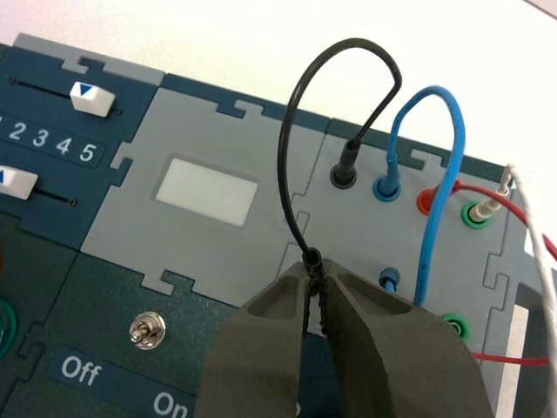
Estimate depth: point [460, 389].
Roughly 6.9 cm.
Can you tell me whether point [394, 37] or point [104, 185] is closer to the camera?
Point [104, 185].
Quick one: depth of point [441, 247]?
Roughly 17.6 cm.
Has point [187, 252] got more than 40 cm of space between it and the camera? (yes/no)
No.
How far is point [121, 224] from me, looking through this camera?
Roughly 19.1 cm.
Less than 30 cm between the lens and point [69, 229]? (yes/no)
Yes.
